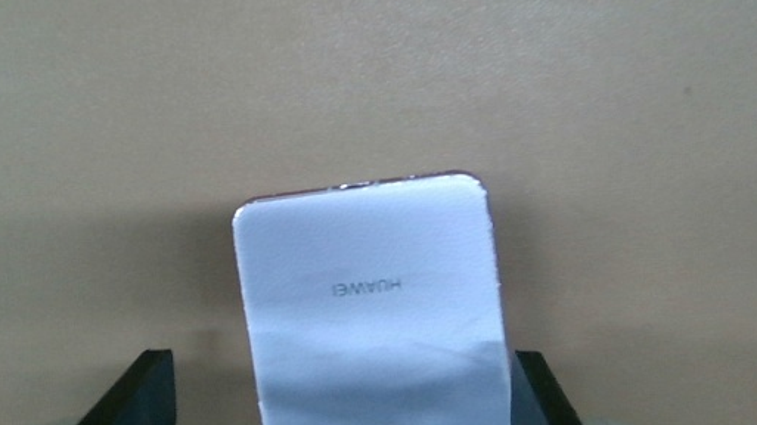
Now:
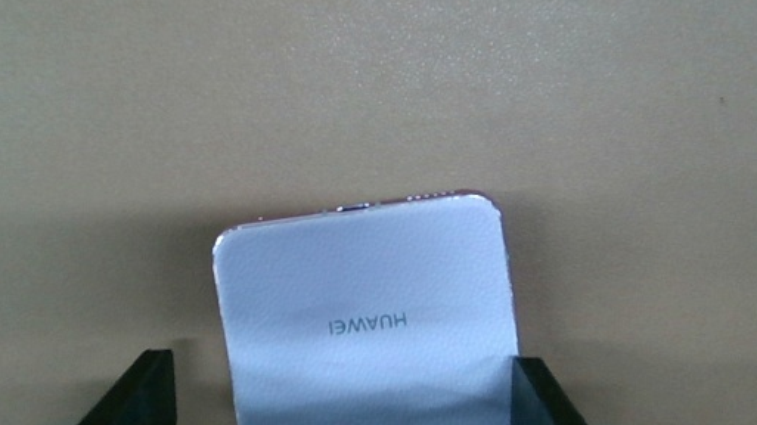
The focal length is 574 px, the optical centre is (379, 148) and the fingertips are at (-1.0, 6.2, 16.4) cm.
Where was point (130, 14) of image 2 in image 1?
[157, 12]
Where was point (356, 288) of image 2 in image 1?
[356, 256]
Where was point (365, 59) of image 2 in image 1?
[367, 53]
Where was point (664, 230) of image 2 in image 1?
[636, 207]
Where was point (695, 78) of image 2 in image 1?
[663, 70]
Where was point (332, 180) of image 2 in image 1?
[338, 162]
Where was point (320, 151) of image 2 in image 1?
[327, 136]
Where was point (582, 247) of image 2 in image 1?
[562, 221]
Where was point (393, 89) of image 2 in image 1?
[392, 80]
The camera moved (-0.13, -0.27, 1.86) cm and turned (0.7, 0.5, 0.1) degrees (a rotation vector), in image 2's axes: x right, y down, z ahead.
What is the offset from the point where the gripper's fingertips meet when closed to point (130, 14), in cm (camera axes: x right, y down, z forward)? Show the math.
Same point in image 1: (157, 12)
Lens distortion: small
With the camera's turn undone = (157, 12) rotated by (-0.7, -0.5, -0.1) degrees = (152, 19)
Shift in x = 152 − 130 = 22 px
Pixels from centre = 152 − 379 = -227 px
Depth = (focal length × move right − pixels from centre × move ahead) ÷ shift = (574 × (-0.13) − (-227) × 1.86) ÷ 22 = (-74.62 − (-422.22)) ÷ 22 = 347.6 ÷ 22 = 15.8 cm
Right of the camera = (x − centre x) × depth ÷ focal length = (130 − 379) × 15.8 ÷ 574 = -6.9 cm
Down from the camera = (y − centre y) × depth ÷ focal length = (14 − 148) × 15.8 ÷ 574 = -3.7 cm
Offset = (right, down, depth) − fingertips = (-6.9, -3.7, 15.8) − (-1.0, 6.2, 16.4) = (-5.9, -9.9, -0.6) cm
Is that point where the fingertips would close? no
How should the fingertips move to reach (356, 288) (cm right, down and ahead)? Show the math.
Same point in image 1: (356, 256)
Lens distortion: small
With the camera's turn undone = (356, 256) rotated by (-0.7, -0.5, -0.1) degrees = (351, 263)
Shift in y = 263 − 288 = -25 px
Pixels from centre = 263 − 148 = 115 px
Depth = (focal length × move down − pixels from centre × move ahead) ÷ shift = (574 × (-0.27) − 115 × 1.86) ÷ (-25) = (-154.98 − 213.9) ÷ (-25) = -368.88 ÷ (-25) = 14.8 cm
Right of the camera = (x − centre x) × depth ÷ focal length = (356 − 379) × 14.8 ÷ 574 = -0.6 cm
Down from the camera = (y − centre y) × depth ÷ focal length = (288 − 148) × 14.8 ÷ 574 = 3.6 cm
Offset = (right, down, depth) − fingertips = (-0.6, 3.6, 14.8) − (-1.0, 6.2, 16.4) = (0.4, -2.6, -1.6) cm
Is that point where the fingertips would close? no
